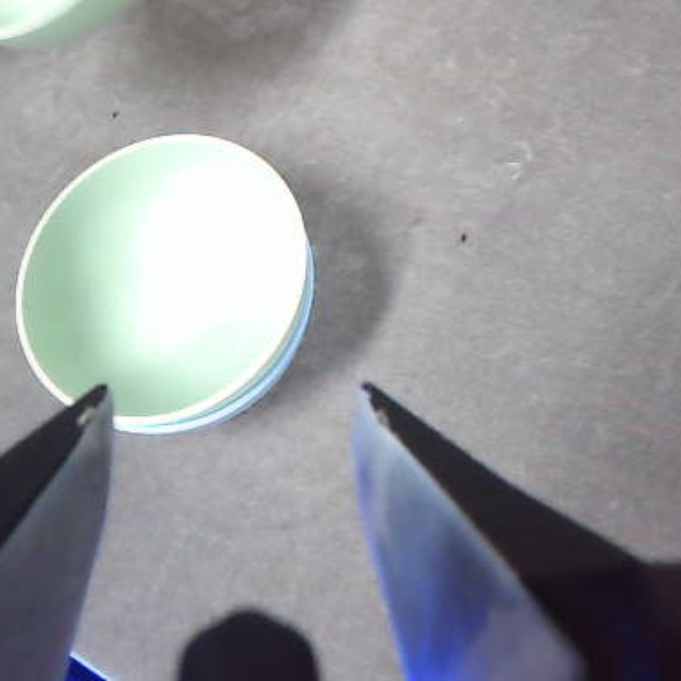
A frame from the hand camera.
**What advance is still needed to bring the fingertips level with the green bowl located at (163, 274) in cm? Just the number.**
26.4

**What left-right shift would put the TCP in line with the green bowl located at (163, 274) in cm? Just the number. Count left as positive.**
3.6

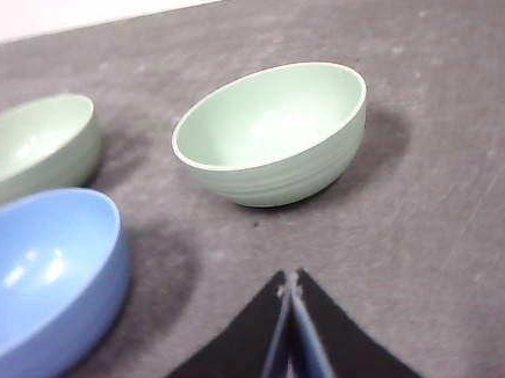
**What advance is still needed to bring the fingertips level with the blue bowl located at (16, 290) in cm? Just the number.**
18.5

**What left-right shift would put the TCP in line with the blue bowl located at (16, 290) in cm? Just the number. Use signs: + is left.**
18.2

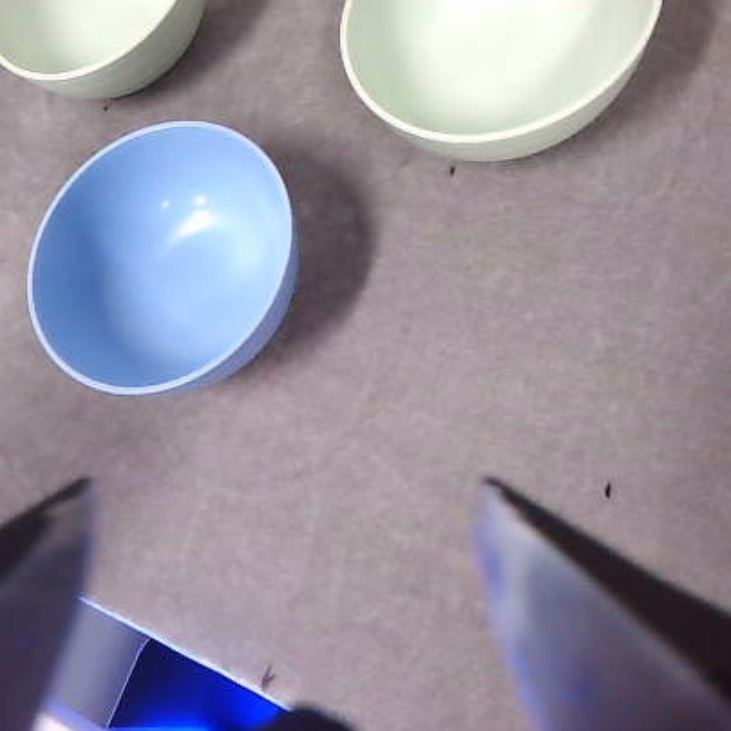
**What advance is still needed to bring the fingertips level with the blue bowl located at (161, 252) in cm? Just the number.**
31.1

**What left-right shift would put the TCP in line with the blue bowl located at (161, 252) in cm? Just the number. Count left as positive.**
6.8

